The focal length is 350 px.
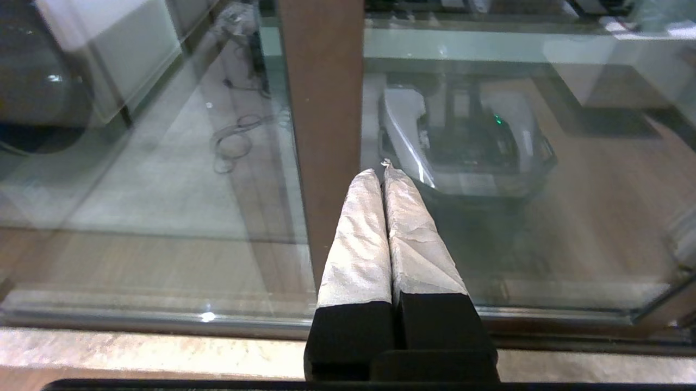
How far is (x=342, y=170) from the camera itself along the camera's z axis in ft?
1.462

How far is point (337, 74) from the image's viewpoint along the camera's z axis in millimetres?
347

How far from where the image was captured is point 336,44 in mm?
325

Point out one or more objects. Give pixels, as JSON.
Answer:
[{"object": "metal floor track", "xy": [162, 320]}, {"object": "plain brown post", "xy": [323, 108]}]
